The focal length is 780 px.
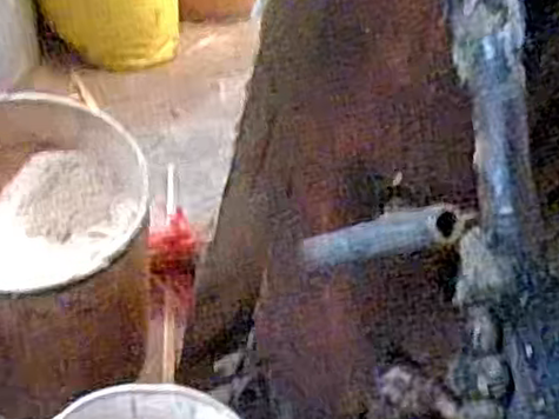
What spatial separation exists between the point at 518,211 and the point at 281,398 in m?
0.615

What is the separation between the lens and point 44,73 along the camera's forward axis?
5.427ft

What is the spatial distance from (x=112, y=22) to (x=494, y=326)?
1370 millimetres

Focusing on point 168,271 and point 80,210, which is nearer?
point 80,210

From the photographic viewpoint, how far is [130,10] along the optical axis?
5.078ft

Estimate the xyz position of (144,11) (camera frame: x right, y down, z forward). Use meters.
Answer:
(-0.273, -0.399, 1.562)

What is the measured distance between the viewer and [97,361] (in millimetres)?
1094

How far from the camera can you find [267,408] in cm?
95.3

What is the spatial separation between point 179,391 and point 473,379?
2.077ft

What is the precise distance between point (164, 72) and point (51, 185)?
0.599 m

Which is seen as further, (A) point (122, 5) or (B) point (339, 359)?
(A) point (122, 5)

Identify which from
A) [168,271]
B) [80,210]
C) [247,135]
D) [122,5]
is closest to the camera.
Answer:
[247,135]

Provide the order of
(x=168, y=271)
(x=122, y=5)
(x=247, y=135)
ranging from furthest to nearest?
1. (x=122, y=5)
2. (x=168, y=271)
3. (x=247, y=135)

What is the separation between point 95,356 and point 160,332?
246 mm

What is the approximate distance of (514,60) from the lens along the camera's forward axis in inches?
15.84

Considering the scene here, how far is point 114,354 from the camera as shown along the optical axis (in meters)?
1.175

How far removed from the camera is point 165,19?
5.404 feet

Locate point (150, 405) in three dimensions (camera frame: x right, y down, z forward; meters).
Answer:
(-0.156, 0.235, 0.933)

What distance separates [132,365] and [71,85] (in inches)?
26.92

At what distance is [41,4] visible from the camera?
1.577 meters

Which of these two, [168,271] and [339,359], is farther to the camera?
[168,271]

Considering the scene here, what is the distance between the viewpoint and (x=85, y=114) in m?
1.149

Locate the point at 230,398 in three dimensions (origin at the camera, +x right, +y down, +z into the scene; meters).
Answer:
(-0.061, 0.230, 0.955)
